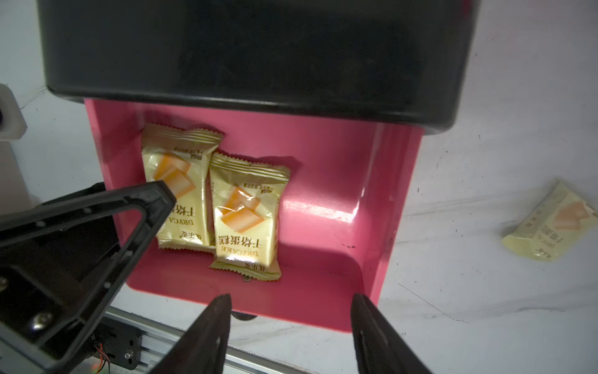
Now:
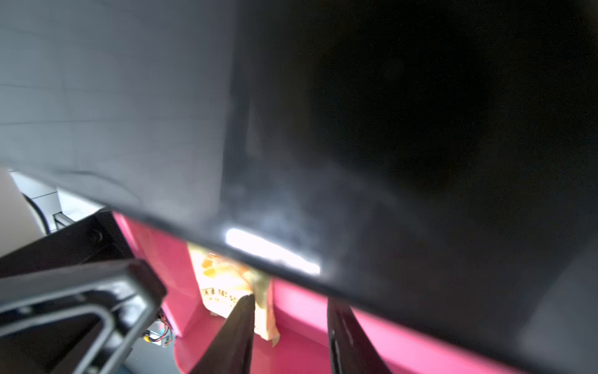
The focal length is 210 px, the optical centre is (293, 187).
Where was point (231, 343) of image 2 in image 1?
on the gripper
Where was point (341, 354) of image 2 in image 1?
on the gripper
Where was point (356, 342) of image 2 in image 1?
on the gripper
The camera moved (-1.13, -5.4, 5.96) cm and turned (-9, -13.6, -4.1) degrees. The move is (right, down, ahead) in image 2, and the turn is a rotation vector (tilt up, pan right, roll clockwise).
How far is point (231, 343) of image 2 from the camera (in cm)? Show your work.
In image 1: it moves with the camera, so can't triangulate
Estimated depth: about 6.7 cm
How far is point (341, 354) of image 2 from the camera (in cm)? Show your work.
In image 1: it moves with the camera, so can't triangulate
Estimated depth: about 7.4 cm
